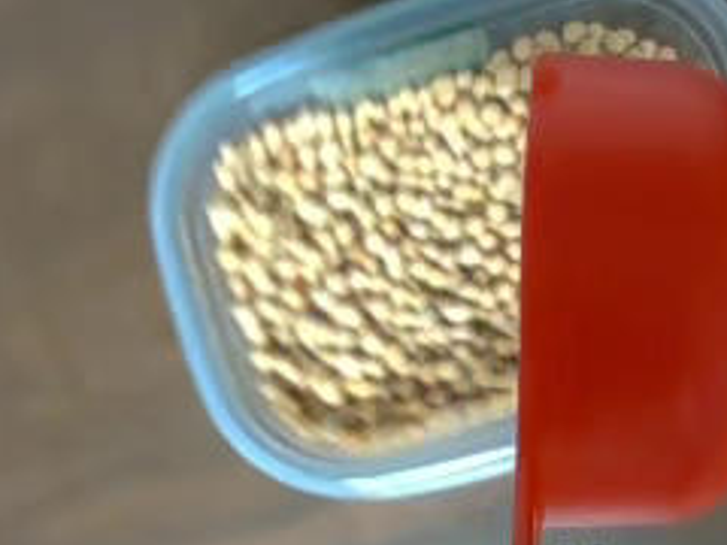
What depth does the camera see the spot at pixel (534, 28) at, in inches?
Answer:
10.2 inches
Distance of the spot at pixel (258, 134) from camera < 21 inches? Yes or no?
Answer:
Yes
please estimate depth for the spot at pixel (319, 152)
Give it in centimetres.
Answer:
27.2 centimetres
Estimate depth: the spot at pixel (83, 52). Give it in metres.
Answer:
0.349 metres
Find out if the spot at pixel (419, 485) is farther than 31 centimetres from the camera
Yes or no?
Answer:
No
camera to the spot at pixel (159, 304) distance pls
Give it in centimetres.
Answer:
33.5 centimetres
